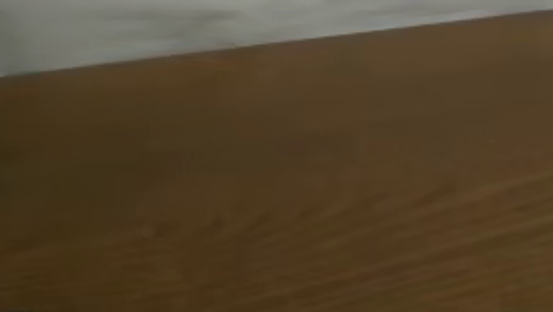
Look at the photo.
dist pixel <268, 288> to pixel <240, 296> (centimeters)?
Estimated: 1.5 centimeters.
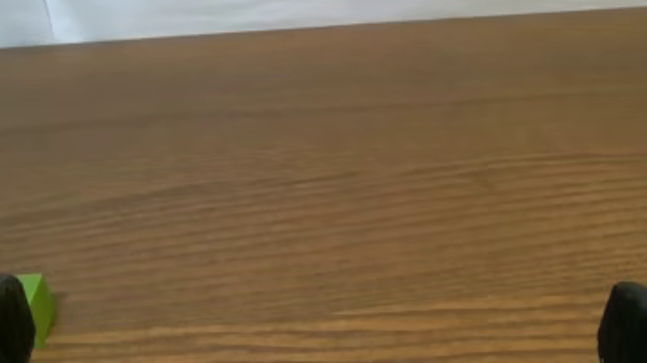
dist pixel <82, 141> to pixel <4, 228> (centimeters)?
Estimated: 10.0 centimeters.
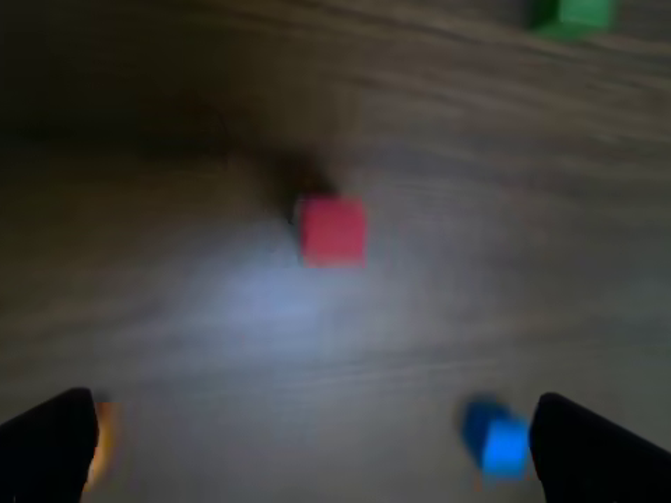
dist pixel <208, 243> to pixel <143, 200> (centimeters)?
Estimated: 3.9 centimeters.
